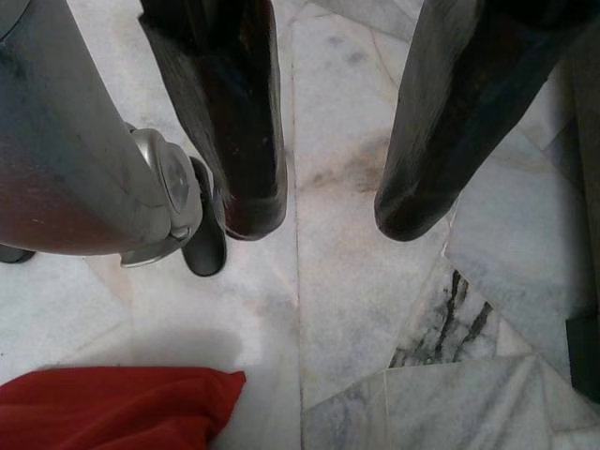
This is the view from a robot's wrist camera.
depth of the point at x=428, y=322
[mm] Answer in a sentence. From where the picture was taken, the point at x=428, y=322 is about 633 millimeters away.
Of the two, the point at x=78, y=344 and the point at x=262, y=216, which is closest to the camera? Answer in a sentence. From the camera's viewpoint, the closer of the point at x=78, y=344 and the point at x=262, y=216 is the point at x=262, y=216.
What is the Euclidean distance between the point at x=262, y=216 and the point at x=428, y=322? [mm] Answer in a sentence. The point at x=428, y=322 lies at a distance from the point at x=262, y=216 of about 612 millimeters.
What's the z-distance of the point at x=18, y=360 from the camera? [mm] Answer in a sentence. The point at x=18, y=360 has a depth from the camera of 556 millimeters.
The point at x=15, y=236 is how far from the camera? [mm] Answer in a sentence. In this image, the depth of the point at x=15, y=236 is roughly 170 millimeters.
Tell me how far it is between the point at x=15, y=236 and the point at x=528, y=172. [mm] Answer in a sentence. The Euclidean distance from the point at x=15, y=236 to the point at x=528, y=172 measures 767 millimeters.
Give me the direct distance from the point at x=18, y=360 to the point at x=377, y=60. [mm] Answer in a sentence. The point at x=18, y=360 and the point at x=377, y=60 sit about 764 millimeters from each other.
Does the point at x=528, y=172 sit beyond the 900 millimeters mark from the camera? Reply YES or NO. NO
